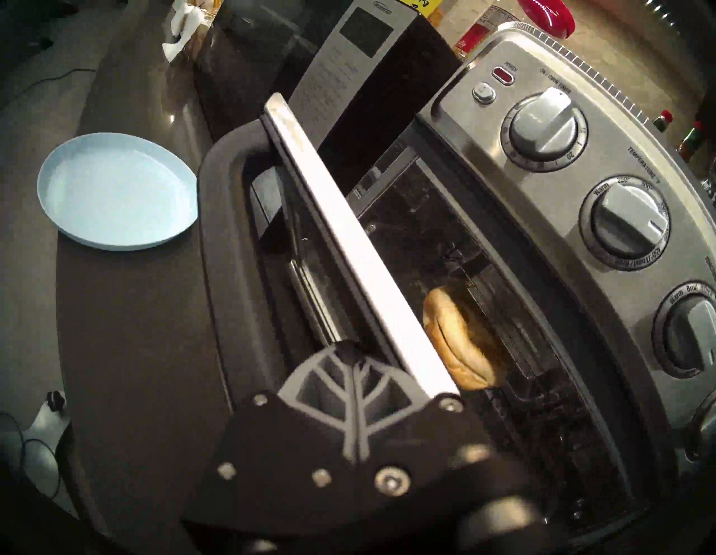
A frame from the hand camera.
How far is the oven door at pixel (359, 252) from me, looking through this camera (inches)? Digits only. 4.1
Let me know the depth of point (106, 135). Give it in inches. Digits only. 10.7
Which one's nearer, point (384, 174) or point (130, 99)? point (384, 174)
Which one is closer up, point (603, 187) or point (548, 256)? point (603, 187)
From the camera, how far is point (441, 57) (inches)? Digits only. 8.0
Judge whether point (116, 410) lies more than 3.9 inches away from the camera. Reply YES or NO. YES.
If I drew a straight line from point (116, 410) to the oven door at pixel (359, 252), how long would it be (inches)? Digits only. 8.7
